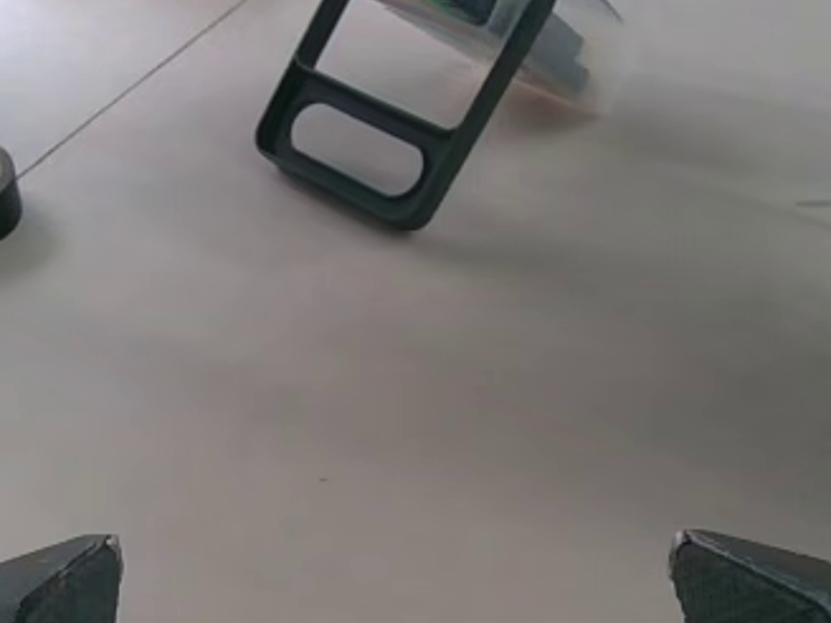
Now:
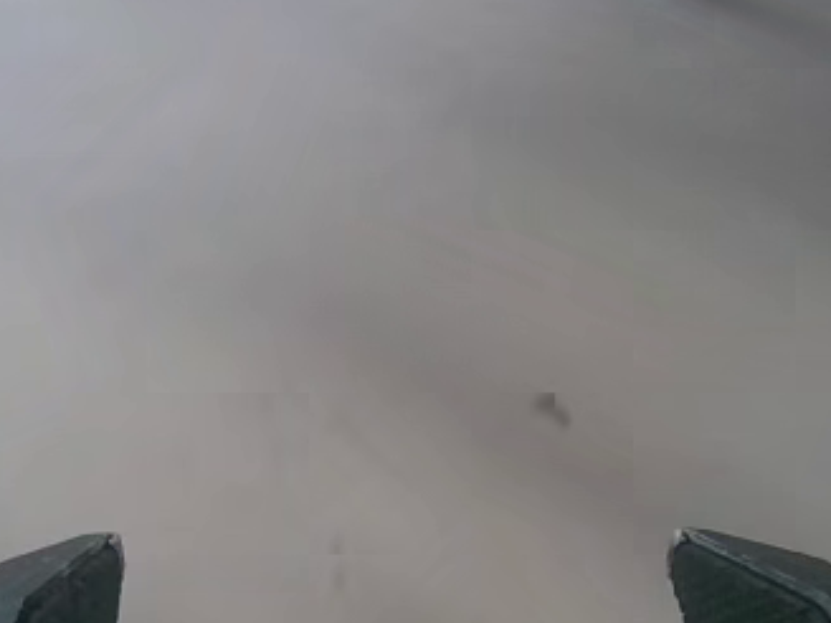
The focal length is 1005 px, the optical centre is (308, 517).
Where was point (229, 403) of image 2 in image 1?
out of view
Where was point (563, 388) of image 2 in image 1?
out of view
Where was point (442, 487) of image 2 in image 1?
out of view
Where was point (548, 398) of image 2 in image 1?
out of view
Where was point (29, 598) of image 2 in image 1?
on the gripper
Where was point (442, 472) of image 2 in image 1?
out of view
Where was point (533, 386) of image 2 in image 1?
out of view
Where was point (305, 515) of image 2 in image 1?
out of view
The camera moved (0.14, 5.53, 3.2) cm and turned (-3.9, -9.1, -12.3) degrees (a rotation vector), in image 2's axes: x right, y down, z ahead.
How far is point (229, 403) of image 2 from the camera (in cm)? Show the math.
Match in image 1: out of view, so can't triangulate
Depth: about 17.9 cm
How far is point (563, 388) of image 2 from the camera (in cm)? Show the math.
Match in image 1: out of view, so can't triangulate
Depth: about 18.6 cm
